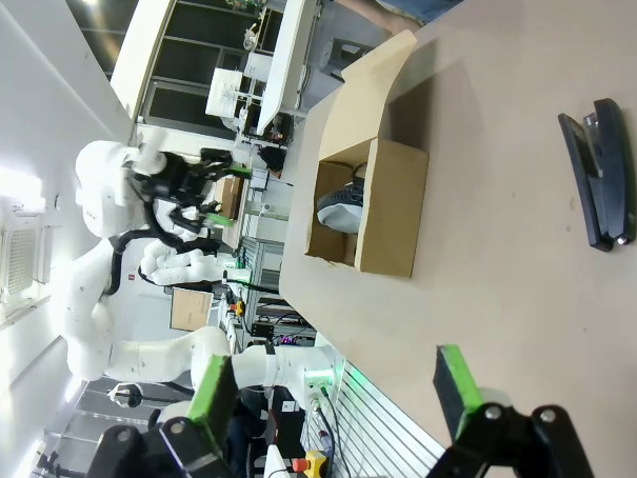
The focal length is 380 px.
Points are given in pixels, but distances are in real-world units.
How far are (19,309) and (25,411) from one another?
3.026 ft

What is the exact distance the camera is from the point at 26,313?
2.490 meters

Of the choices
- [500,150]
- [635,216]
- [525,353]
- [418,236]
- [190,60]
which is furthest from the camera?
[190,60]

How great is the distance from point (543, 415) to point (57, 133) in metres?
3.736

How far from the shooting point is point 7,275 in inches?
83.46

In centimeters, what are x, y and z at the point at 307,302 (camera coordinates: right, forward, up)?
(-2.6, 91.6, -15.4)

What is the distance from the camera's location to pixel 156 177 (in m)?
0.585

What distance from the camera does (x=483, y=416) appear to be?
0.313 feet

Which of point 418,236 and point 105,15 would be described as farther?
point 105,15

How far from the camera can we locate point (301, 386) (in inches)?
38.38

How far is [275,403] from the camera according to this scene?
2108mm

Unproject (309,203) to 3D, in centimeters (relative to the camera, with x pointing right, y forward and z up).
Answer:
(-2.6, 103.3, 9.6)

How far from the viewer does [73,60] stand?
2.636 meters

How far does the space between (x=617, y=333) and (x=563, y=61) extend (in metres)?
0.260

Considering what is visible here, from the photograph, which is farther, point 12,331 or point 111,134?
point 111,134

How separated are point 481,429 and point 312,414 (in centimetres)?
110.5

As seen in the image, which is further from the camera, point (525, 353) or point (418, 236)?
point (418, 236)

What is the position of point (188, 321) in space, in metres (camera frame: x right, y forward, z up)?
(-1.099, 3.057, -0.697)

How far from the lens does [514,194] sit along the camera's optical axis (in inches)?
14.07

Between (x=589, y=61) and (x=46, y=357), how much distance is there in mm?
4168

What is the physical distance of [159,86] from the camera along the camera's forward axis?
5.459m

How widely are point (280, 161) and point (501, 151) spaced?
5090mm

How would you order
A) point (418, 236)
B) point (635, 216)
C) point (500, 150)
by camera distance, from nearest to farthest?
point (635, 216), point (500, 150), point (418, 236)
